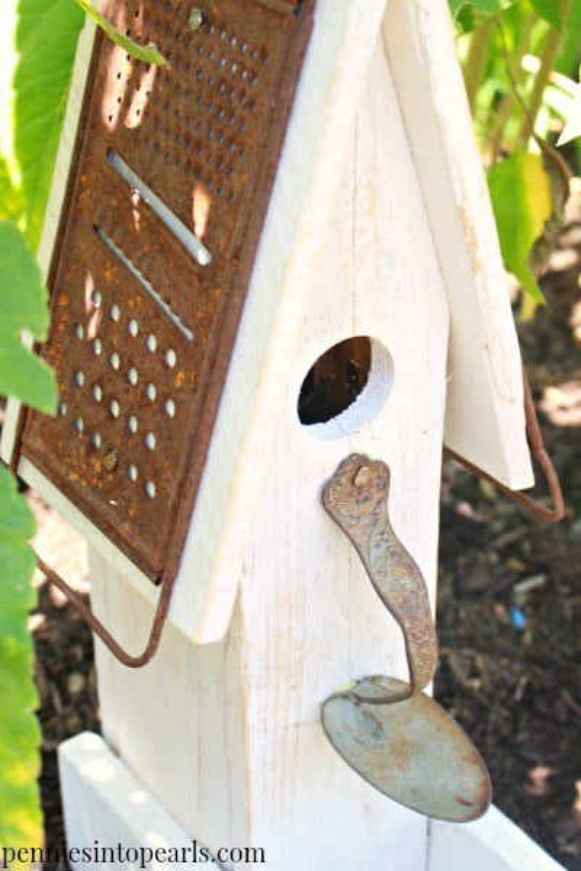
Tell me the distance from the viewpoint to the grater punched hole @ (144, 286). Reply in plain English.
=> 74.2 cm from the camera.
quick check: the green leaf @ (520, 211) or the round entrance hole @ (346, 388) closer to cam? Reply in plain English.
=> The closer one is the round entrance hole.
Between the point at (565, 648) and the grater handle @ (103, 629), which is further from where the shot was taken? Reply in plain English.
=> The farther one is the point at (565, 648).
Let me know the depth of the rusty spoon @ (391, 704). Reply in plain English.
=> Depth: 81.4 cm.
How far does the camera sit from the point at (224, 534)? Reply in plain English.
=> About 71.2 cm from the camera.
What's the depth of the point at (157, 720) in this frame? Reply in plain English.
=> It's 86.9 cm away.
I want to know how far the point at (252, 693) is from the camera. Reply in plain English.
=> That's 79.0 cm.
